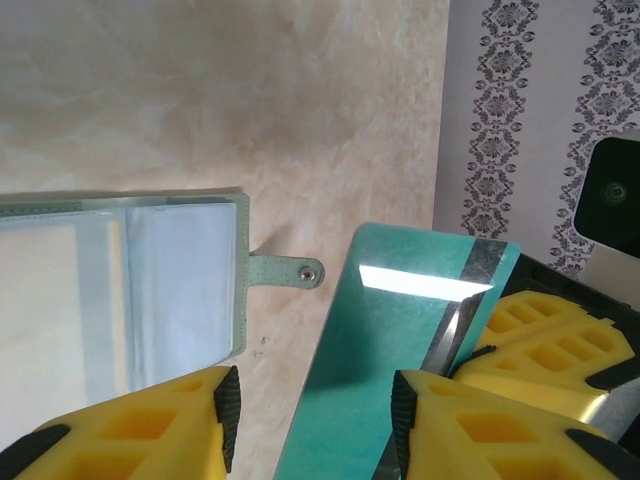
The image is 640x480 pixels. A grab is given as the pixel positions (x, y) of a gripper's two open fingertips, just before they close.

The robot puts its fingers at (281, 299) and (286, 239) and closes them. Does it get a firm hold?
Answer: Yes

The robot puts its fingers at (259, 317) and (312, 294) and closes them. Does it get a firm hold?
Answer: No

